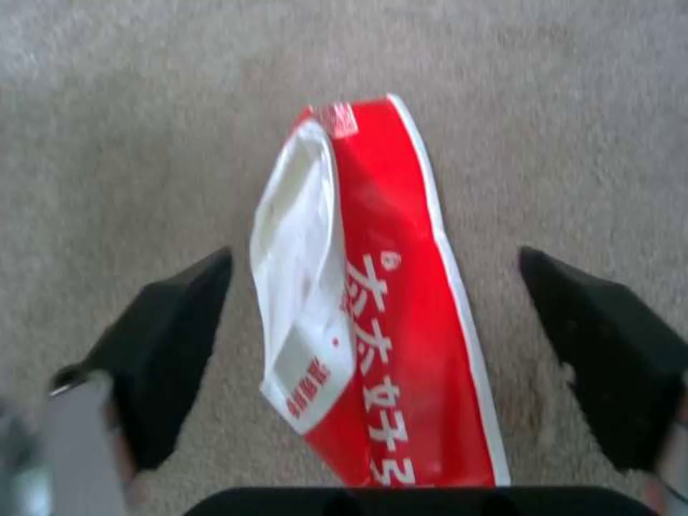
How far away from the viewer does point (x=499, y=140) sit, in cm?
20.8 cm.
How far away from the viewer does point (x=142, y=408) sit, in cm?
7.5 cm.
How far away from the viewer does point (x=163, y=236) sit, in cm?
22.4 cm.
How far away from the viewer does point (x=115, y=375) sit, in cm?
7.3 cm.
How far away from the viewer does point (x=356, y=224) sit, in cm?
17.4 cm.
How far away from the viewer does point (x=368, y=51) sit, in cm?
24.2 cm.
